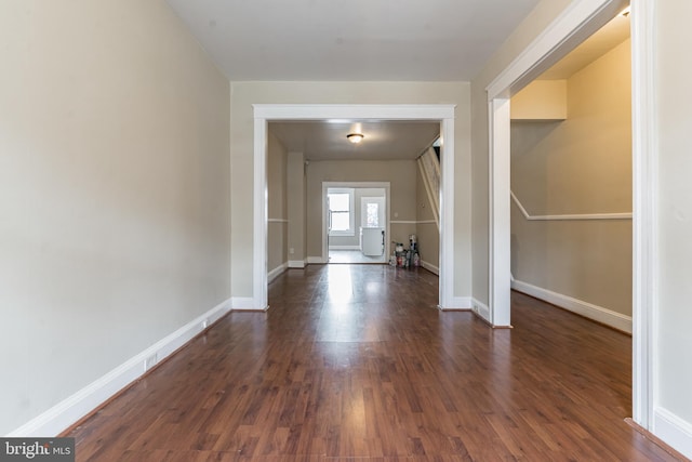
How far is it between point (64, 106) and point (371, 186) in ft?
23.3

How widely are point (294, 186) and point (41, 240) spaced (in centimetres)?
631

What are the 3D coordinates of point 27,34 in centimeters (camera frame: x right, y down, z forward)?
(-119, -74, 126)

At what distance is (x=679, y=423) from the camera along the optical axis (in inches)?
50.8

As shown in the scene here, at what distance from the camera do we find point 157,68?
7.01ft

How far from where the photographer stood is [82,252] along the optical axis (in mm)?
1521

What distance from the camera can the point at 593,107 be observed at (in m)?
3.24

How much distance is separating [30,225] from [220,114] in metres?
2.25

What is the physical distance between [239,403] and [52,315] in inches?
35.2

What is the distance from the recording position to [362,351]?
2.38 metres

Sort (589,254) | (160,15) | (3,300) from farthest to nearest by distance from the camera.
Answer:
(589,254), (160,15), (3,300)

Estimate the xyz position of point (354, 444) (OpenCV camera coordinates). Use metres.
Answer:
(0.03, 0.85, 1.34)

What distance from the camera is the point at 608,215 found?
3051 mm

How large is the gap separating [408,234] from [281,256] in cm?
327

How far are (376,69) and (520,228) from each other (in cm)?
280

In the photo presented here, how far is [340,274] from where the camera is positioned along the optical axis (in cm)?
648

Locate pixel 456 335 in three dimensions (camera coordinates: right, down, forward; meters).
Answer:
(0.91, 0.86, 2.74)

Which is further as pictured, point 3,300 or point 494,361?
point 494,361

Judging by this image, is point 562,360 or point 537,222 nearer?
point 562,360

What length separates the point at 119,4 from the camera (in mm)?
1776

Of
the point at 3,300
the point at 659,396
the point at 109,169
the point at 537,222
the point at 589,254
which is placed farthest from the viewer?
the point at 537,222

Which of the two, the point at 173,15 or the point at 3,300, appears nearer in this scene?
the point at 3,300

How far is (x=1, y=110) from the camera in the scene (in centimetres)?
115
